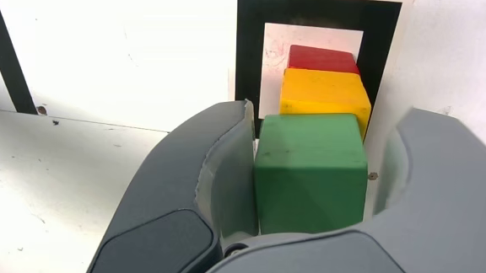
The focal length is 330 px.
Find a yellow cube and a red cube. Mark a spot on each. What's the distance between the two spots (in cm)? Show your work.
Yellow cube: at (310, 92), depth ≈ 15.4 cm
Red cube: at (303, 57), depth ≈ 19.5 cm
Offset in the image plane ≈ 2.6 cm
Depth offset = 19.5 - 15.4 = 4.1 cm
Total distance = √(offset in the image plane² + depth offset²) = √(2.6² + 4.1²) = 4.9 cm
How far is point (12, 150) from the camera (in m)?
0.304
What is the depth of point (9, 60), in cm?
25.2
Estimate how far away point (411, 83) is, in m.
0.216
